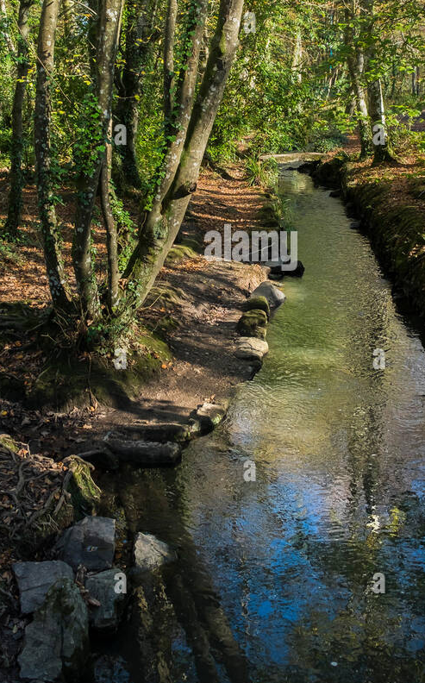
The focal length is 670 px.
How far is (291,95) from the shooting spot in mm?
15331

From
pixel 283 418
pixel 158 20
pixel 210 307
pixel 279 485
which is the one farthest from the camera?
pixel 158 20

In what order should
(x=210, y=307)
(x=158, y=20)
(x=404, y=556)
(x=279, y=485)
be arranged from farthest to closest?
(x=158, y=20), (x=210, y=307), (x=279, y=485), (x=404, y=556)

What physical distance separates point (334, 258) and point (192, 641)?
40.0 ft

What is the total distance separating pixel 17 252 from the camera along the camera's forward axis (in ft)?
41.7

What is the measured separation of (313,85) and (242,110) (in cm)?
196

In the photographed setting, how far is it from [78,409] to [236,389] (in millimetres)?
2508

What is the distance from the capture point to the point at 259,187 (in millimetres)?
21934

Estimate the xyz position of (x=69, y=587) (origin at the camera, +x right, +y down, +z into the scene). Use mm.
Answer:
(-1120, 1928, 5571)

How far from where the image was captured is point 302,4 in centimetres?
1483

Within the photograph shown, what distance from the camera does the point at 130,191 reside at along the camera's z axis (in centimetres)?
1620

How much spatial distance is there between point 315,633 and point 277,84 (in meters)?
13.2

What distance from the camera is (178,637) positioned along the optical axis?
5671 mm

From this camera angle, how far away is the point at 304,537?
6.82 m

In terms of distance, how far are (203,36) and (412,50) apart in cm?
754

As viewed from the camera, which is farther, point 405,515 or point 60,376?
point 60,376

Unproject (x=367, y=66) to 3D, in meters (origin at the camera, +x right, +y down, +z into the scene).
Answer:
(3.09, -5.48, 12.90)

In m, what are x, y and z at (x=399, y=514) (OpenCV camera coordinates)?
(1.95, 1.78, 7.06)

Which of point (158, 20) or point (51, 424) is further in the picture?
point (158, 20)

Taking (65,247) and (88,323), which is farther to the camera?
(65,247)

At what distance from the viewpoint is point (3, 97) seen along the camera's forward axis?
79.4 ft

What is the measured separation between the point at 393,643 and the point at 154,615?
77.5 inches

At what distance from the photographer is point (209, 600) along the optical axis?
603 centimetres
